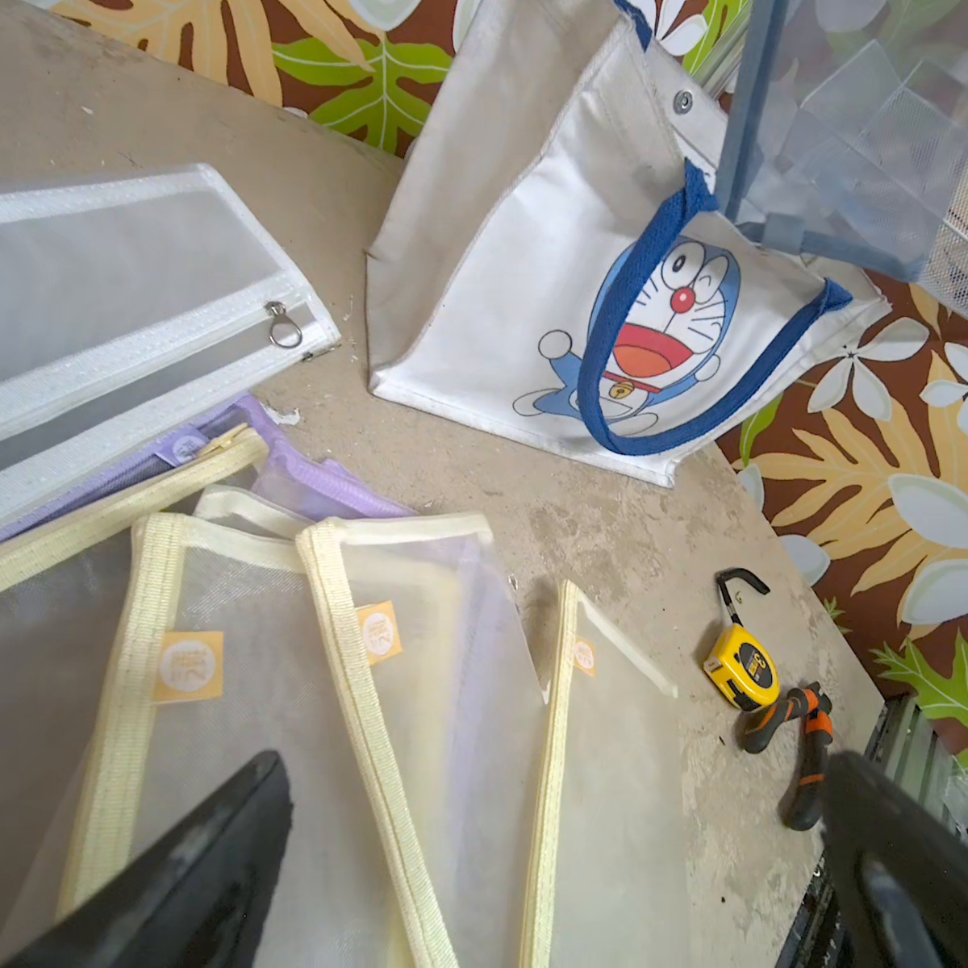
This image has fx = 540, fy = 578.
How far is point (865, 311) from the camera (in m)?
0.417
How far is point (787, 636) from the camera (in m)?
0.535
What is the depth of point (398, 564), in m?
0.244
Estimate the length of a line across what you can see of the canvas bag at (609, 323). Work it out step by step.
Real size ~ 28.7 cm
Opposite edges: (430, 115), (709, 439)
Apparent size = sqrt((709 - 430)**2 + (439 - 115)**2) = 428 px
